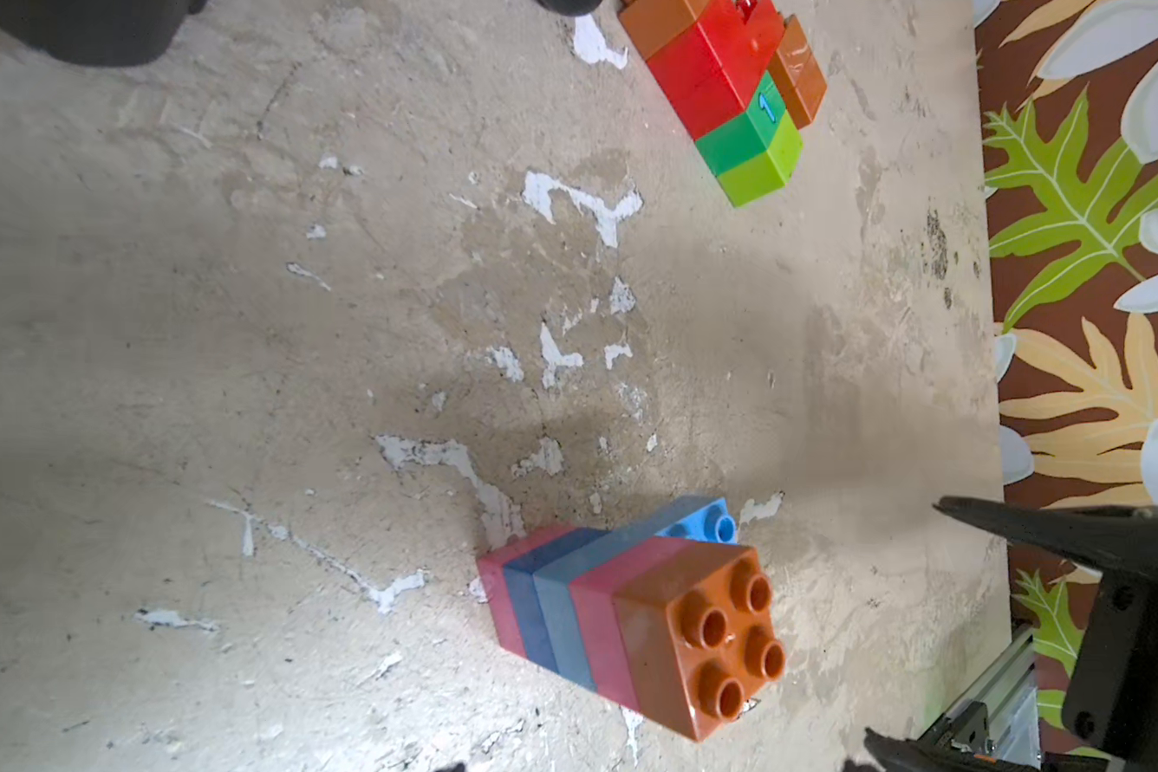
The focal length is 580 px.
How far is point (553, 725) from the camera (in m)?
0.214
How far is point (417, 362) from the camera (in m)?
0.183
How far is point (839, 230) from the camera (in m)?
0.385
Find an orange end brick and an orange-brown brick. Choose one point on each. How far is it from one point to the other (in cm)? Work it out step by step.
Orange end brick: at (797, 74), depth ≈ 29.4 cm
Orange-brown brick: at (693, 613), depth ≈ 12.6 cm
Offset across the image ≈ 22.4 cm
Depth offset = 29.4 − 12.6 = 16.8 cm
Straight-line distance = √(offset across the image² + depth offset²) = √(22.4² + 16.8²) = 28.0 cm
